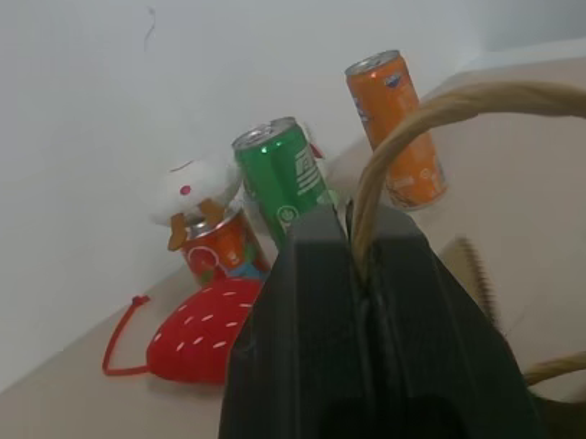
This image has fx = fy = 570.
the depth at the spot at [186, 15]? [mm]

608 millimeters

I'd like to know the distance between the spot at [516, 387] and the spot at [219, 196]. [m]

0.402 meters

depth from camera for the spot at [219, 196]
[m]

0.453 meters

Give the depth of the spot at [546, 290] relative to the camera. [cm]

35.1 centimeters

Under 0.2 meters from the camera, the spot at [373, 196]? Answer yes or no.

Yes

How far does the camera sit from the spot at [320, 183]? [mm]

429 millimeters

